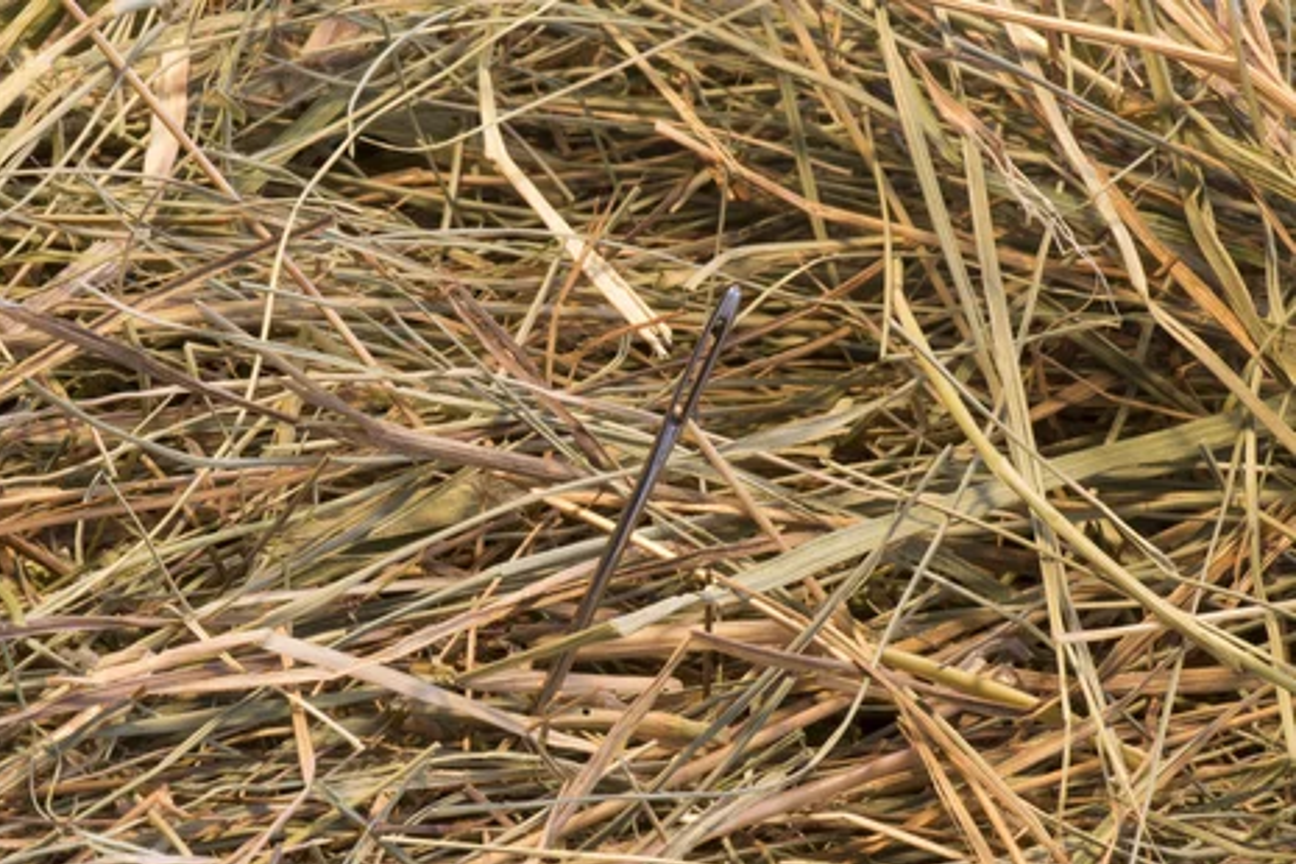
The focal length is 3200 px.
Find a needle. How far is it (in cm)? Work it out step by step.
Pixel: (648, 477)
Opposite edges: (536, 712), (737, 288)
Size in pixels = √((737 - 536)² + (712 - 288)²) = 469 px
Actual size ≈ 6.0 cm
Distance = focal length · actual size / size in pixels = 3200 · 6.0 / 469 = 40.9 cm
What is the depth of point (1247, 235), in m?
0.443
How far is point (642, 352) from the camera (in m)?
0.440
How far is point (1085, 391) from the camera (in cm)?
43.9
